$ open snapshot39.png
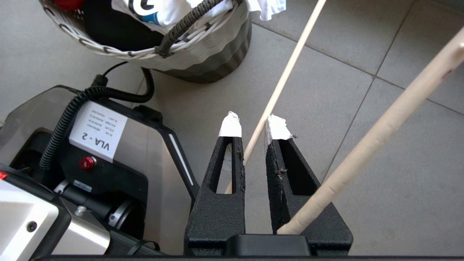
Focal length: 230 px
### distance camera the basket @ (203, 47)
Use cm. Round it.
37 cm

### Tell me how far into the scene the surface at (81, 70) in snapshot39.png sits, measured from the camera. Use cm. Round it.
73 cm

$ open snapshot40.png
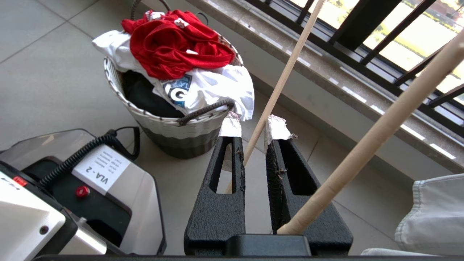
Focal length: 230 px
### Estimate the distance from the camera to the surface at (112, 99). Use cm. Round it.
92 cm

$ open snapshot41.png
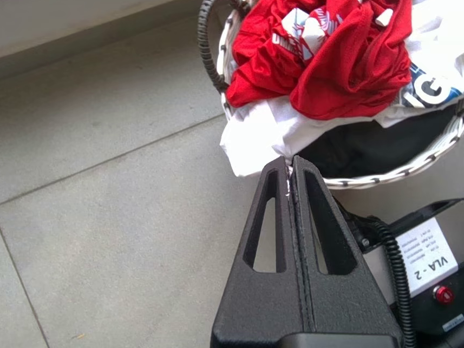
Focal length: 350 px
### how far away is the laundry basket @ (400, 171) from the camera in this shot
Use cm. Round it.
46 cm

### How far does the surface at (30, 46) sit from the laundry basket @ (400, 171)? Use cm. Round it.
68 cm

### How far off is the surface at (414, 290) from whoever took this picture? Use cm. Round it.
54 cm

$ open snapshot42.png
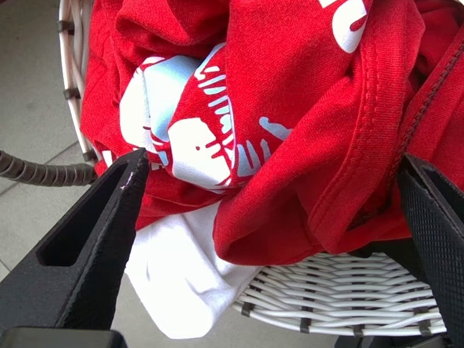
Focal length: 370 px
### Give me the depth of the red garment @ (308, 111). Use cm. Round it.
11 cm

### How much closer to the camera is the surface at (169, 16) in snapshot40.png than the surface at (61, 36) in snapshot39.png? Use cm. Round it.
16 cm

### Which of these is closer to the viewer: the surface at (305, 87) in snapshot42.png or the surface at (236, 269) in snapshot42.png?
the surface at (305, 87) in snapshot42.png

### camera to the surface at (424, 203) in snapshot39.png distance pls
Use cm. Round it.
63 cm

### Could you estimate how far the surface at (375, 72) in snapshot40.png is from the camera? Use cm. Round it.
76 cm

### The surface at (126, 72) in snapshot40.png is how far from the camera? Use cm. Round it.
67 cm

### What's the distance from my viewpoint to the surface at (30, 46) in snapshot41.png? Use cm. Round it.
69 cm

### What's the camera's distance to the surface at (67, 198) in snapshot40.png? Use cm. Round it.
56 cm

